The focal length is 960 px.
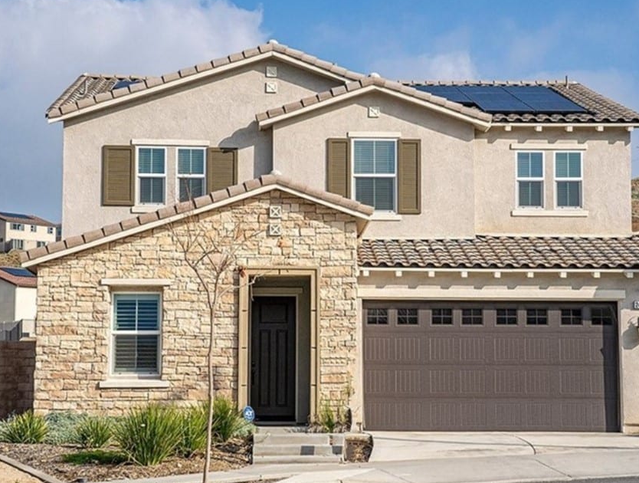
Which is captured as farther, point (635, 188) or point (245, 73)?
point (635, 188)

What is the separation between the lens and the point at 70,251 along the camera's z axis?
17.8m

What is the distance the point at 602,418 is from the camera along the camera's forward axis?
19.2 m

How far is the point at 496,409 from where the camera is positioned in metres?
19.1

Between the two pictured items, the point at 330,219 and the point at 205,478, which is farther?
the point at 330,219

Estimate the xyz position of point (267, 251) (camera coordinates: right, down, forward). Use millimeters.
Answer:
(-975, 192, 17852)

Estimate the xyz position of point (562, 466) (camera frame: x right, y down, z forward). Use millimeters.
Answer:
(3742, 3459, 14806)

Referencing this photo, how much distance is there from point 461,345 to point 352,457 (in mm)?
4434

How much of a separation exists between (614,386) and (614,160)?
5.06 m

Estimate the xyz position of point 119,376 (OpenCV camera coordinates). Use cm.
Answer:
(-369, 250, 1781)

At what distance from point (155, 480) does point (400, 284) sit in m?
7.15

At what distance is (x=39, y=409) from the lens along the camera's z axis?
17.7 m

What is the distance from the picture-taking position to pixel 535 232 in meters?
20.9

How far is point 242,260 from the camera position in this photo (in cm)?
1779

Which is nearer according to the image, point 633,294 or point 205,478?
point 205,478

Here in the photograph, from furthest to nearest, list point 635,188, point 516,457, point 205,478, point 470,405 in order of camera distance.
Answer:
point 635,188, point 470,405, point 516,457, point 205,478

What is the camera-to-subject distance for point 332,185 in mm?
20361

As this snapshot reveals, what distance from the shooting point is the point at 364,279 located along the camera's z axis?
19.1m

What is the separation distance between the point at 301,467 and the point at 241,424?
2.11 metres

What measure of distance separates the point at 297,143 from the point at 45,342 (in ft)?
22.0

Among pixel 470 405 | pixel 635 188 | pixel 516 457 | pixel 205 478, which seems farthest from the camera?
pixel 635 188

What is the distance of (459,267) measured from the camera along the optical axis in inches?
747

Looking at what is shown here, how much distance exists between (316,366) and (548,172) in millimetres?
7272
